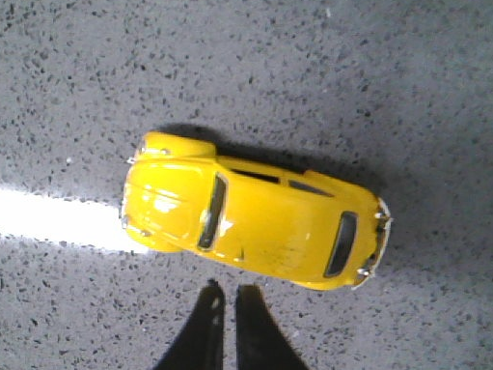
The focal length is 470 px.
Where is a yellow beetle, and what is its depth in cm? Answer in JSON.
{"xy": [312, 230], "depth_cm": 17.2}
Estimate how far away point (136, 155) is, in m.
0.189
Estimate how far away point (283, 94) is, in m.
0.200
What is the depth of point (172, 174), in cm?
17.9
